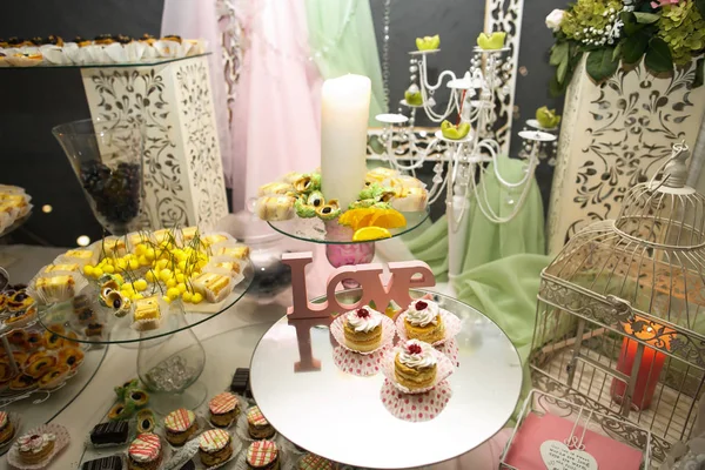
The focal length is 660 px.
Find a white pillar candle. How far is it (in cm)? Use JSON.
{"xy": [344, 136], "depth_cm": 97.9}
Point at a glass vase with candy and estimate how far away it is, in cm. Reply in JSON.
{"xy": [108, 168], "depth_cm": 122.3}
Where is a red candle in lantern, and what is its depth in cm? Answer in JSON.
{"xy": [644, 369], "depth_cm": 100.3}
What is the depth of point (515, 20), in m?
1.318
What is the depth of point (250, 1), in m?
1.348
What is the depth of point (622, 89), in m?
1.182
